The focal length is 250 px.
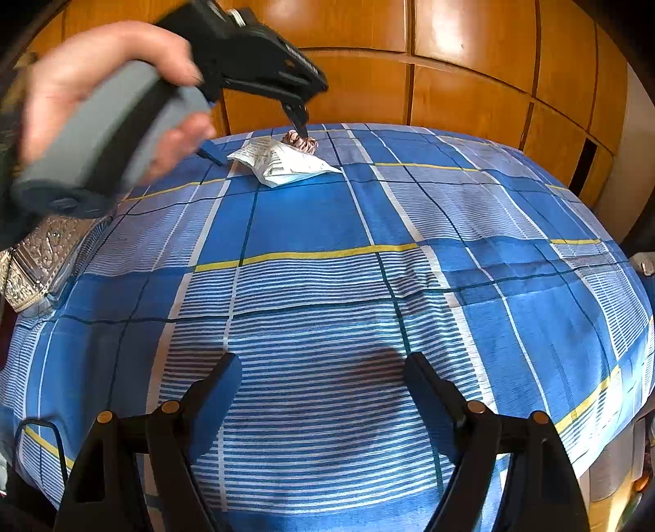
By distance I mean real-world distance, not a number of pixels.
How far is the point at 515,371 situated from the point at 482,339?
0.097 feet

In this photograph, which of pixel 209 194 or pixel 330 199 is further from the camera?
pixel 209 194

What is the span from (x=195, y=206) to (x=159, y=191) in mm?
97

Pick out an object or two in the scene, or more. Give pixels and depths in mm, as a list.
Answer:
- packet (283, 162): 223 mm

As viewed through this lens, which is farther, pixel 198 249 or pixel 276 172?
pixel 276 172

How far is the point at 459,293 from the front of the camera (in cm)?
14.4

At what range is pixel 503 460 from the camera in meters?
0.077

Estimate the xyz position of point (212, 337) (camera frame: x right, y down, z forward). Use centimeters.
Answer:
(-6.2, 2.9, 13.0)

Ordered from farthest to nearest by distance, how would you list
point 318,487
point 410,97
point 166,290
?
point 410,97
point 166,290
point 318,487

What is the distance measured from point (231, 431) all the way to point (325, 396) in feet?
0.156

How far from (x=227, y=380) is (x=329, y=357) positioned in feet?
0.170

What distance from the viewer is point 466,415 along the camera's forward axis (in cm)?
6.2

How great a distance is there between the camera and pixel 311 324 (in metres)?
0.135

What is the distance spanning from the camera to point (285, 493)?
79 millimetres

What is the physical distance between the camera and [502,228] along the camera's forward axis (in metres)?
0.195

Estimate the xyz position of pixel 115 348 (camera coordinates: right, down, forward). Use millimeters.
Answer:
(-135, 41, 119)

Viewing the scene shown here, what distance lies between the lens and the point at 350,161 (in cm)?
28.6

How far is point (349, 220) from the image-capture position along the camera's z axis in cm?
20.2
